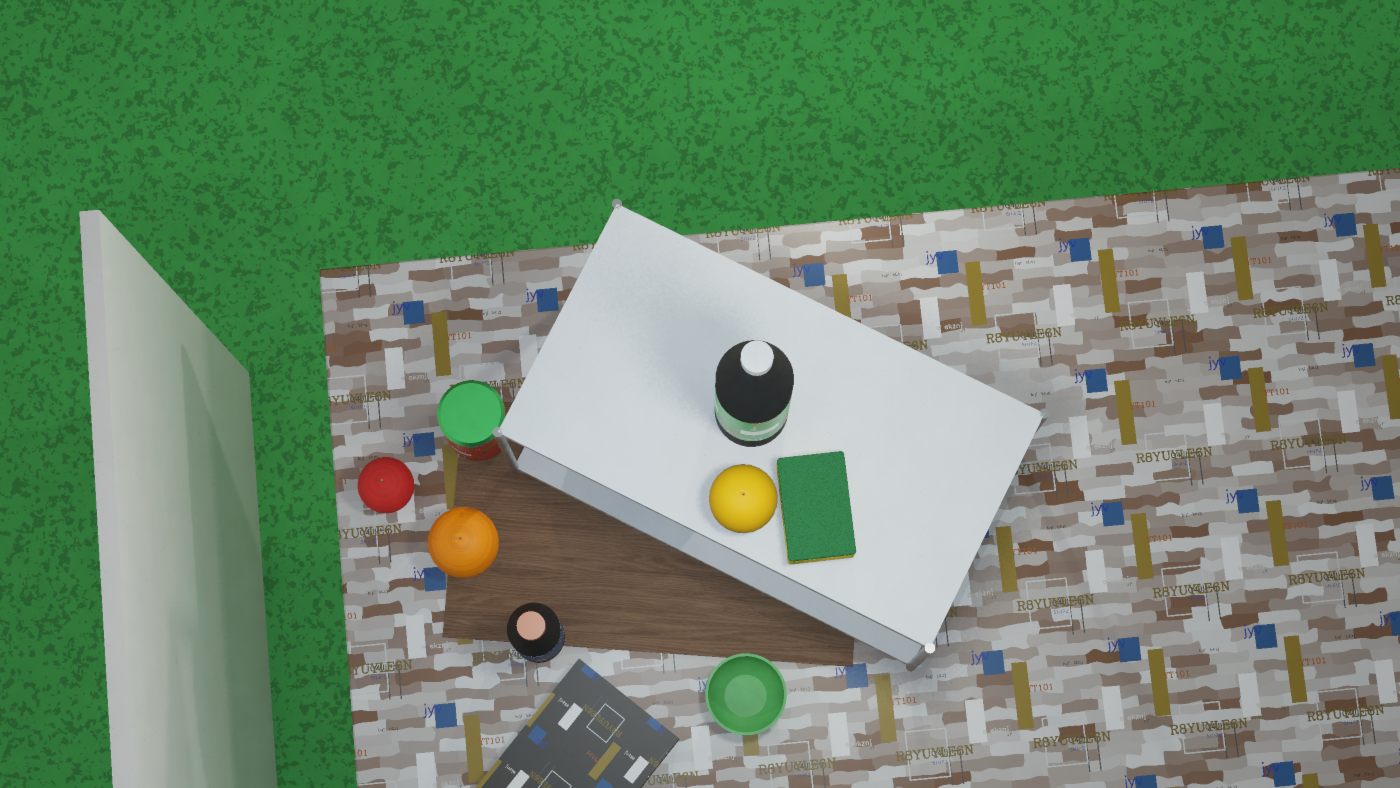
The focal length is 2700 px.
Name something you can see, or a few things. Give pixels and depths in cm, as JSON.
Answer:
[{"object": "sponge", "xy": [816, 507], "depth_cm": 273.3}, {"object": "bottle", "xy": [753, 393], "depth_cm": 256.1}]

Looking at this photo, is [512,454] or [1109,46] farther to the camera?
[1109,46]

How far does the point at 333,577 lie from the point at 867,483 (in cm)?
110.4

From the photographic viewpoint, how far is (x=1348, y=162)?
3.738 metres

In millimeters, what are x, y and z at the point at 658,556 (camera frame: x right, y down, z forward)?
(-46, 182, 3022)

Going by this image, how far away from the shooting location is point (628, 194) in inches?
146.88

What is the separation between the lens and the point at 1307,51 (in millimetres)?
3765

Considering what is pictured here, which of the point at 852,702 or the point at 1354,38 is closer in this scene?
the point at 852,702

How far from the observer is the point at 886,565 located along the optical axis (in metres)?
2.758

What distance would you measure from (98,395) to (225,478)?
2.223 ft

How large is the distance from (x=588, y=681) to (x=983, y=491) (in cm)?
50.6

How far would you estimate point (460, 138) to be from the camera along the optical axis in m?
3.745

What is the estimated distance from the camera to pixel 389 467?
2.987 metres

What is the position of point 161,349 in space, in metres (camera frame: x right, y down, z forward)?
(-0.607, -0.050, 3.050)

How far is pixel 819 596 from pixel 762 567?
0.071m

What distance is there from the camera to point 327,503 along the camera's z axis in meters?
3.657

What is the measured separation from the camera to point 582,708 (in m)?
2.963

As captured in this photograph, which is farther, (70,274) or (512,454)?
(70,274)
